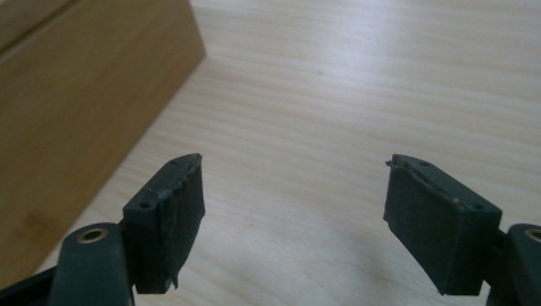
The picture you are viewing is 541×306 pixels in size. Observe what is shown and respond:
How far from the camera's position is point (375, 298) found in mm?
116

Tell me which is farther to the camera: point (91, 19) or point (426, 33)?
point (426, 33)

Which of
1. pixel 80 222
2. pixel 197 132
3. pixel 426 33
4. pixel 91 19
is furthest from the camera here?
pixel 426 33

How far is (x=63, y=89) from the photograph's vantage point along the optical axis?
4.71 inches

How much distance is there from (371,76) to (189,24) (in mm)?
121

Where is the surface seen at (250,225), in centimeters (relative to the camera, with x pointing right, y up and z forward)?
(-0.9, -3.4, 13.7)

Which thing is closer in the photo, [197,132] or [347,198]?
[347,198]

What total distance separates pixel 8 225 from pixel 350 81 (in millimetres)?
186

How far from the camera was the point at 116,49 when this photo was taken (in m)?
0.138

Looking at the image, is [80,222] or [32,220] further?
[80,222]

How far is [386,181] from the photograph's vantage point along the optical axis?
0.472 ft

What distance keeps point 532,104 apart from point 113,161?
0.768ft

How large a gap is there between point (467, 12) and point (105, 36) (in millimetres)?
243

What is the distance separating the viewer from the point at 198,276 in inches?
4.97

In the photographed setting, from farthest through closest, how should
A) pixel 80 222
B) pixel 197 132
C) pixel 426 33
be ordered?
pixel 426 33
pixel 197 132
pixel 80 222

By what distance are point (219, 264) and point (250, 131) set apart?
75mm

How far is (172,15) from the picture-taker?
166 mm

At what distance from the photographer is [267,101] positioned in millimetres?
181

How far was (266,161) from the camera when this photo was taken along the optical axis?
156 millimetres

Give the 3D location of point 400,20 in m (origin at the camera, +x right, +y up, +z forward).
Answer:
(0.098, 0.099, 0.216)

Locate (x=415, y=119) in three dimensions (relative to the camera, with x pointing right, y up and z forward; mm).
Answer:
(82, 19, 163)

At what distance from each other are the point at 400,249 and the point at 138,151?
14.6 centimetres

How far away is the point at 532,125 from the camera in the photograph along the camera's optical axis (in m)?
0.154
